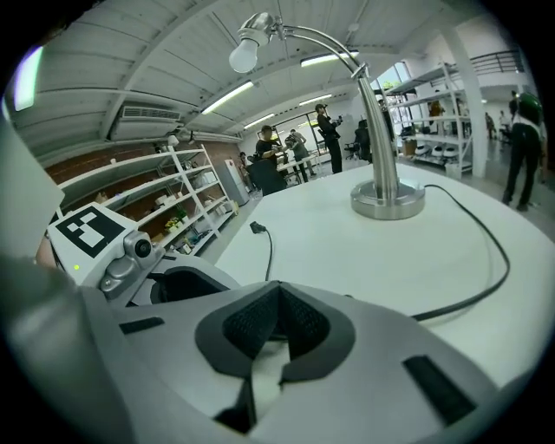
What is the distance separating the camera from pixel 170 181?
6.567ft

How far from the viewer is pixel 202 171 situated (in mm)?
2869

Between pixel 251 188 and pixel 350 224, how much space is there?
16.955 feet

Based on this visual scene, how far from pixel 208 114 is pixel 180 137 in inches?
37.89

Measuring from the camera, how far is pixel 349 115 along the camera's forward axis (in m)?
4.07

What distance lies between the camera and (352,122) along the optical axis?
13.713 feet

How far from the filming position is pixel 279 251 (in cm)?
22.8

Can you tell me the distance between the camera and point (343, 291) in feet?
0.40

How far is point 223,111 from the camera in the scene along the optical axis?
2.98m

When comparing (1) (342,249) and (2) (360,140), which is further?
(2) (360,140)

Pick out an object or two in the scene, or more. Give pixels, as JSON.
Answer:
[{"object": "white bulb", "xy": [244, 55]}]

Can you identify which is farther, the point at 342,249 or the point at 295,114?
the point at 295,114

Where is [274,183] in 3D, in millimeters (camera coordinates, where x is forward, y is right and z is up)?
(1680, -62, 469)

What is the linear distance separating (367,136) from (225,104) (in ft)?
11.38

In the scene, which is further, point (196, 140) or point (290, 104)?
point (290, 104)

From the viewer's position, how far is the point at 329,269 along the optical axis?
0.16 metres

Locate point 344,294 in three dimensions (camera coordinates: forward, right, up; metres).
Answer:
(0.120, 0.069, -0.080)

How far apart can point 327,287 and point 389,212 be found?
0.16 metres
